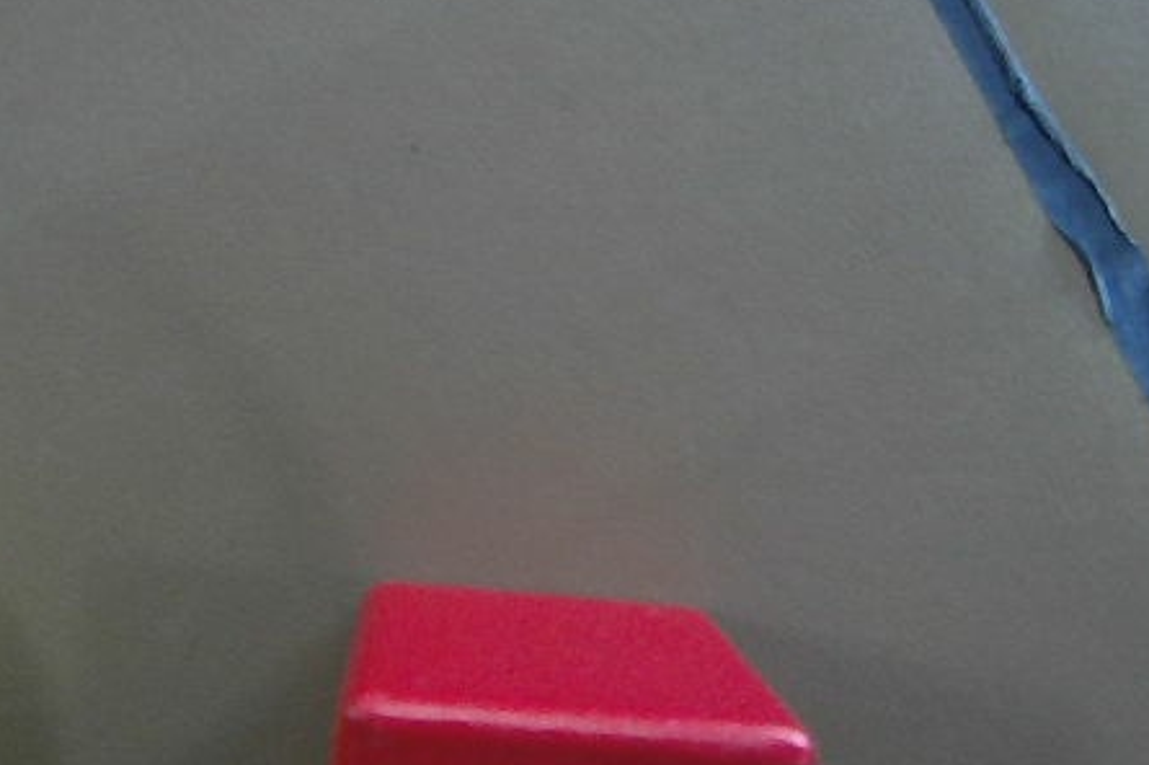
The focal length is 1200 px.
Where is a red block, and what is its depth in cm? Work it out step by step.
Position in the image: (533, 743)
Endpoints: (339, 737), (809, 737)
Apparent span = 809 - 339 = 470 px
Real span ≈ 4.9 cm
Distance = focal length · real span / apparent span = 1200 · 4.9 / 470 = 12.5 cm
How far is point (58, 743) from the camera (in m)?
0.17
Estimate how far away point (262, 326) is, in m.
0.17
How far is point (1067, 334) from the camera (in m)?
0.17
